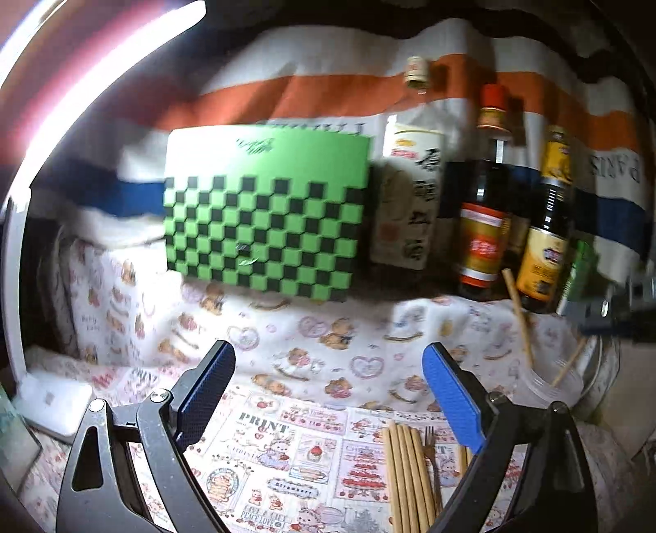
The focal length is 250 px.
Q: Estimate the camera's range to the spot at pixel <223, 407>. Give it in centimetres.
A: 22.9 centimetres.
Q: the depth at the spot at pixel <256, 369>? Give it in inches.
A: 10.0 inches.
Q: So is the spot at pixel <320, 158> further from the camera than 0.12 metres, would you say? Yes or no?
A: Yes.
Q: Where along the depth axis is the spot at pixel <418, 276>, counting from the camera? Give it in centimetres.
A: 24.4 centimetres.
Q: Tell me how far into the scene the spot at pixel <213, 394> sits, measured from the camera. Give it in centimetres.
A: 8.3 centimetres.
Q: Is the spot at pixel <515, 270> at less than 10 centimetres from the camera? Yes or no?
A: No.
